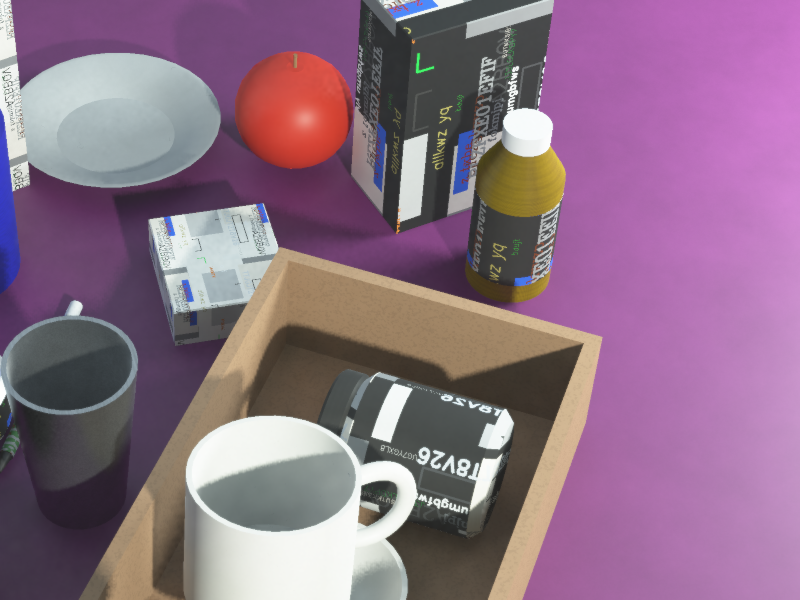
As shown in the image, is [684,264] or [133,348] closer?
[133,348]

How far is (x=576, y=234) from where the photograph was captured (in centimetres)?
125.6

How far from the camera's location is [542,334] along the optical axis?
1086mm

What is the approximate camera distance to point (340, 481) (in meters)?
0.98

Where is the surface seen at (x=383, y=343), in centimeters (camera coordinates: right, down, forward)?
(-1.0, 2.6, 113.5)

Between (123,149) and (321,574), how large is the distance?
17.50 inches

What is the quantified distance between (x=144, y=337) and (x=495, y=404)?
22.2 cm

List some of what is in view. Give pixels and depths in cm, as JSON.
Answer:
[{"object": "bottle", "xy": [516, 211], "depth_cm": 115.0}, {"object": "cup", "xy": [79, 440], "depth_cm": 99.1}]

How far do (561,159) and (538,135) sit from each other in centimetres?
18.2

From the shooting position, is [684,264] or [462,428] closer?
[462,428]

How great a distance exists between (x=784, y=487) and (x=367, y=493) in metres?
0.26

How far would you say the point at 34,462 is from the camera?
40.06 inches

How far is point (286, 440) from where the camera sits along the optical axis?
3.243 feet

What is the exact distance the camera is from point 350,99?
4.142 feet

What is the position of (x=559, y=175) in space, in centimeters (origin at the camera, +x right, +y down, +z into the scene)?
(9.8, -7.7, 115.5)

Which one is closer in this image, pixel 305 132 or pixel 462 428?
pixel 462 428

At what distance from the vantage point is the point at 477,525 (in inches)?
40.57

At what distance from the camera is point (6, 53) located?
1175mm
